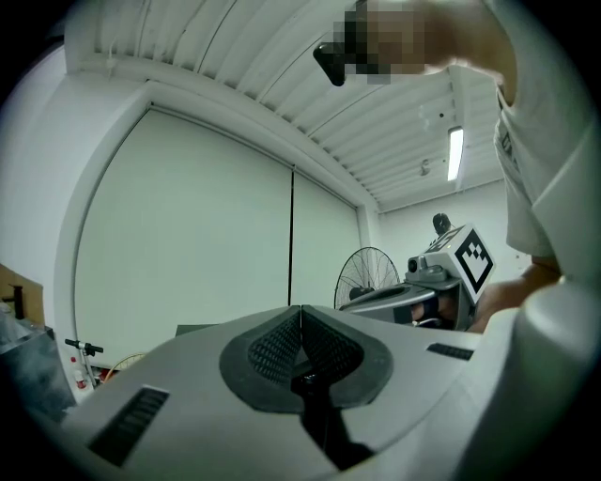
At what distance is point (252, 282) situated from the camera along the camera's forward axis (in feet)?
3.657

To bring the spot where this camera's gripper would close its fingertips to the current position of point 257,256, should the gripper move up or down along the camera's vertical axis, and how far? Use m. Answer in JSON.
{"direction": "down", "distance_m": 0.094}

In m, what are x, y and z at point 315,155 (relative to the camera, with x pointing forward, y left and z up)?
(1.580, -0.158, 1.031)

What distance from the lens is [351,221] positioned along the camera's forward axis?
7.852ft

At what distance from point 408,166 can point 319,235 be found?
1790 mm

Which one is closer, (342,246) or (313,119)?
(313,119)

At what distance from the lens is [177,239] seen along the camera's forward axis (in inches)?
31.39

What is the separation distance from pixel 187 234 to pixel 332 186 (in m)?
1.843

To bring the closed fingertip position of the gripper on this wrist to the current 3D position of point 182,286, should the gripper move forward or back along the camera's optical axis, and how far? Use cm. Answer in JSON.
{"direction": "forward", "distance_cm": 66.3}

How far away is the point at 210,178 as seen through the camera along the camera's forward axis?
994 mm

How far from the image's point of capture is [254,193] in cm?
124.6

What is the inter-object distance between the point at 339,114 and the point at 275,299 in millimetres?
2003

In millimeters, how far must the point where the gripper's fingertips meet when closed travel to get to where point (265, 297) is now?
1195

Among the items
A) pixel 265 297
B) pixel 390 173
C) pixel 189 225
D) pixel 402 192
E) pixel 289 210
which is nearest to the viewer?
pixel 189 225

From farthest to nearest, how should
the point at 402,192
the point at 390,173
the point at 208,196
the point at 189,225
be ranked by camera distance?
the point at 402,192 > the point at 390,173 > the point at 208,196 > the point at 189,225

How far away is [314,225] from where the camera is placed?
1.717 metres

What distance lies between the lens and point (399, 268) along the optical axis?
8.848ft

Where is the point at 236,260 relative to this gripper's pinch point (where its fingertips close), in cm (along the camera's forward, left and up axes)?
(95.0, 53.0, -11.2)

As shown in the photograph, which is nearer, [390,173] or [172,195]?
[172,195]

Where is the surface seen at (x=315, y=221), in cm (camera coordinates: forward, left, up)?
(175.4, -17.3, 23.3)

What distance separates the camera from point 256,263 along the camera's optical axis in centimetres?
117.1

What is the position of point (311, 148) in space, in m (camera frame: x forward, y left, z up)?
(1.541, -0.111, 1.100)

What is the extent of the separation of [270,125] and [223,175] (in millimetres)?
701

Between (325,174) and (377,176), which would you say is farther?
(377,176)

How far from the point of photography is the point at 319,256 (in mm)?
1691

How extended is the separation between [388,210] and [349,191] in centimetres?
144.8

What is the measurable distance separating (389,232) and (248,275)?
3.121 m
